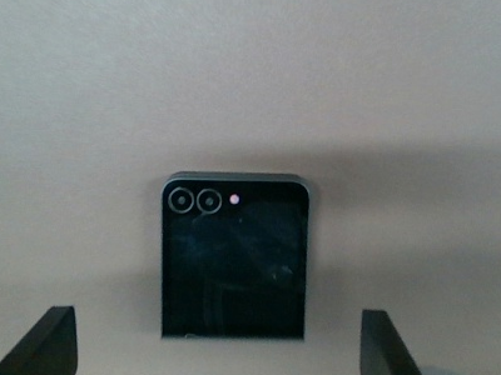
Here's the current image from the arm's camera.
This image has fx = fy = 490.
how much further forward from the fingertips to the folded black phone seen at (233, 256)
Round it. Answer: About 8 centimeters along the axis.
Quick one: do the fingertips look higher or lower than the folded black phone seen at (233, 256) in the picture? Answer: The fingertips are lower in the picture.
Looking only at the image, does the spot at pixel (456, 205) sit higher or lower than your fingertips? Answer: In the image, the spot at pixel (456, 205) appears higher than the fingertips.
